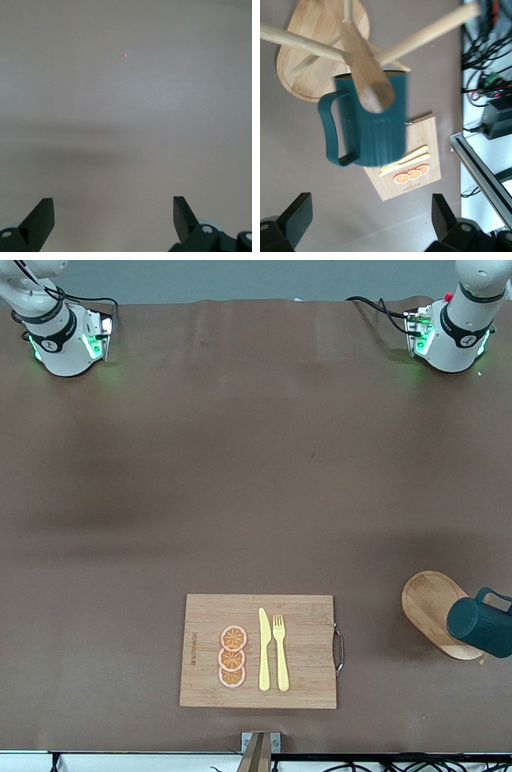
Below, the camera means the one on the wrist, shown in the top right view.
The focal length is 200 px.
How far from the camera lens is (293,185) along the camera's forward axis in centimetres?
60.1

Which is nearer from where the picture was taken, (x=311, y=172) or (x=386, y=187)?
(x=311, y=172)

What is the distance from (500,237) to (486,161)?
2.680ft

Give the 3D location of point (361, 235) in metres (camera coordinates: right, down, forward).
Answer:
(-0.115, 0.513, 0.942)

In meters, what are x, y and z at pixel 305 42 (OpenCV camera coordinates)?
(-0.055, -0.057, 0.139)

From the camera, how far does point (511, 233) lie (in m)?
0.096

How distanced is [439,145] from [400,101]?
525mm

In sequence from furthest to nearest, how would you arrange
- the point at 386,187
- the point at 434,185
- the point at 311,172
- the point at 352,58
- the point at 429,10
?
the point at 434,185, the point at 386,187, the point at 311,172, the point at 429,10, the point at 352,58

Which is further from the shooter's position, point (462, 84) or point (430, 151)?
point (430, 151)

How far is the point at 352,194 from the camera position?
0.707m

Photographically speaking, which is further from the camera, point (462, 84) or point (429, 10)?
point (462, 84)

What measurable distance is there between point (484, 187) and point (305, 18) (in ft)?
1.802

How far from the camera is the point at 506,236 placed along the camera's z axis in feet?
0.311

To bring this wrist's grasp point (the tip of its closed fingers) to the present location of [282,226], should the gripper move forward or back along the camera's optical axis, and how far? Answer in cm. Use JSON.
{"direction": "back", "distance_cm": 5.2}

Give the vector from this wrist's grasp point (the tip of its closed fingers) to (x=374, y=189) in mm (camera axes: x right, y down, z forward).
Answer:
(-29, 165, 565)

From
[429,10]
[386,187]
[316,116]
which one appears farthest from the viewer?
[386,187]

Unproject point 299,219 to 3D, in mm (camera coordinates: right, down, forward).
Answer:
(-55, 60, 128)

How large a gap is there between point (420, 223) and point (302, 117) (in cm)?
86.3

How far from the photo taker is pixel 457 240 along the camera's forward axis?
0.094 m

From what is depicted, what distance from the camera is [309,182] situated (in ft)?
2.000

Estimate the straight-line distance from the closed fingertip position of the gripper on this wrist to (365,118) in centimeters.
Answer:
7.0

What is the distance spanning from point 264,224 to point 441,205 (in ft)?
0.335

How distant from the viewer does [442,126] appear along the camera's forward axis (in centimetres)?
60.8

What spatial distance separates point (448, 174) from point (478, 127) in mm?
243

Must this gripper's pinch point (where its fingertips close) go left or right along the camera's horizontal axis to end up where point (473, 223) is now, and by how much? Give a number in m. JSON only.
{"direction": "right", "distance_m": 0.058}

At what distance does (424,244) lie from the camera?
50.11 inches

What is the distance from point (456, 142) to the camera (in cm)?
63.9
